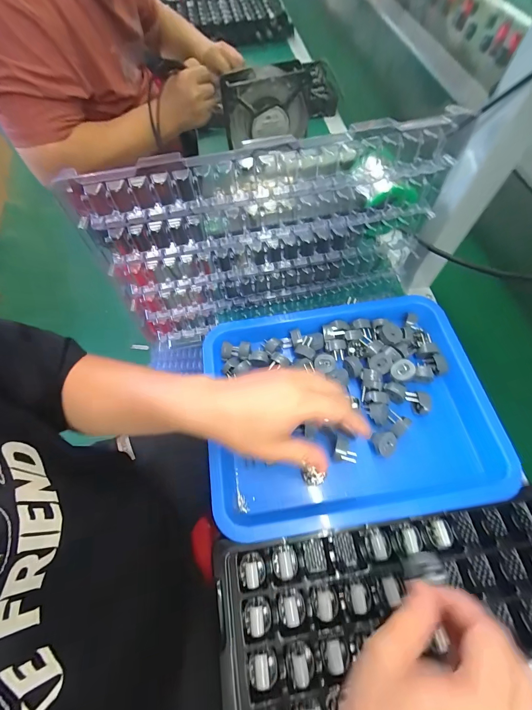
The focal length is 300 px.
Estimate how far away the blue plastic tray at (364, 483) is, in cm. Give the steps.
Edges: (211, 507), (520, 459)
Actual size: about 39.5 cm
Size in the image = sqrt((520 - 211)^2 + (507 - 459)^2) = 313 px
Distance from the camera = focal length * actual size / size in the image = 300 * 39.5 / 313 = 37.9 cm
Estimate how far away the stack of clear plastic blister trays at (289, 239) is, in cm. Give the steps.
Edges: (53, 187), (471, 115)
Actual size: about 49.6 cm
Size in the image = sqrt((471 - 53)^2 + (187 - 115)^2) = 424 px
Distance from the camera = focal length * actual size / size in the image = 300 * 49.6 / 424 = 35.1 cm
